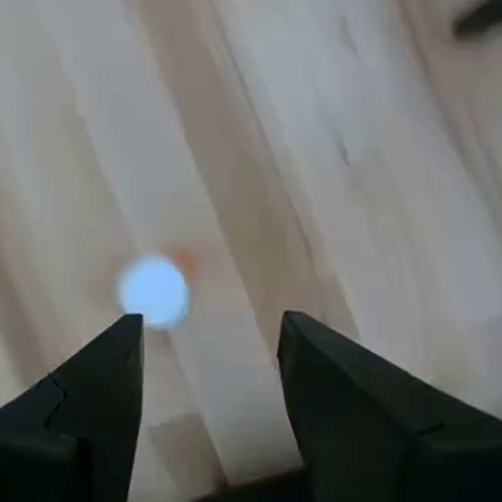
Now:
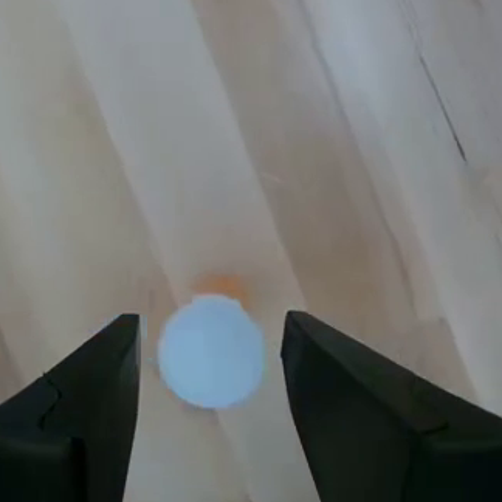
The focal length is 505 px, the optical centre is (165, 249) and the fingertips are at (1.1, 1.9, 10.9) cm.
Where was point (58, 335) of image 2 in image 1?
[60, 298]
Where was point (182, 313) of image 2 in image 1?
[146, 271]
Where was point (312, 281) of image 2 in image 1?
[241, 250]
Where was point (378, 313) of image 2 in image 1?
[289, 274]
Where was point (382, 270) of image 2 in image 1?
[291, 243]
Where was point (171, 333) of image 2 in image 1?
[136, 283]
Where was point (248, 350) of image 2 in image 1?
[179, 289]
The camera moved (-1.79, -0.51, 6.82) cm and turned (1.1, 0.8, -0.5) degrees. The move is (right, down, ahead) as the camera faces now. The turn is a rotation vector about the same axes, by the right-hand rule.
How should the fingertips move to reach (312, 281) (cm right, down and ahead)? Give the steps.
Same point in image 1: (241, 250)
Lens distortion: small
Without the rotation = (241, 250) rotated by (-1.1, -0.8, 0.5) degrees = (234, 260)
Disparity in x = 234 - 312 = -78 px
Pixels from centre = 234 - 165 = 69 px
Depth = (focal length · move right - pixels from centre · move ahead) / disparity = (505 · (-1.79) - 69 · 6.82) / (-78) = (-903.95 - 470.58) / (-78) = -1374.53 / (-78) = 17.6 cm
Right of the camera = (x - centre x) · depth / focal length = (312 - 165) · 17.6 / 505 = 5.1 cm
Down from the camera = (y - centre y) · depth / focal length = (281 - 249) · 17.6 / 505 = 1.1 cm
Offset = (right, down, depth) - fingertips = (5.1, 1.1, 17.6) - (1.1, 1.9, 10.9) = (4.0, -0.8, 6.7) cm
Would closing now pinch that exact spot? no
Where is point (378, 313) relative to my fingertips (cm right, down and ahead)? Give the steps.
Same point in image 1: (289, 274)
Lens distortion: small
Without the rotation = (289, 274) rotated by (-1.1, -0.8, 0.5) degrees = (281, 285)
Disparity in x = 281 - 378 = -97 px
Pixels from centre = 281 - 165 = 116 px
Depth = (focal length · move right - pixels from centre · move ahead) / disparity = (505 · (-1.79) - 116 · 6.82) / (-97) = (-903.95 - 791.12) / (-97) = -1695.07 / (-97) = 17.5 cm
Right of the camera = (x - centre x) · depth / focal length = (378 - 165) · 17.5 / 505 = 7.4 cm
Down from the camera = (y - centre y) · depth / focal length = (313 - 249) · 17.5 / 505 = 2.2 cm
Offset = (right, down, depth) - fingertips = (7.4, 2.2, 17.5) - (1.1, 1.9, 10.9) = (6.3, 0.3, 6.6) cm
Would closing now pinch that exact spot? no
